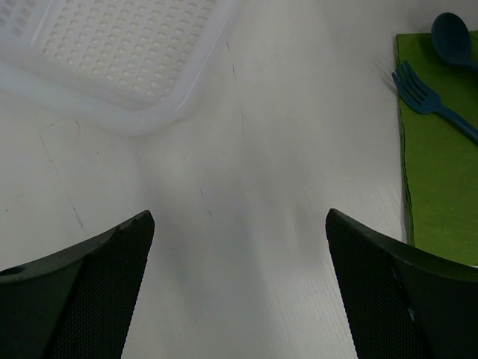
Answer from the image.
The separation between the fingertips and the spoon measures twenty-four centimetres.
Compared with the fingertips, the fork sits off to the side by fifteen centimetres right.
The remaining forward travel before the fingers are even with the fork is twelve centimetres.
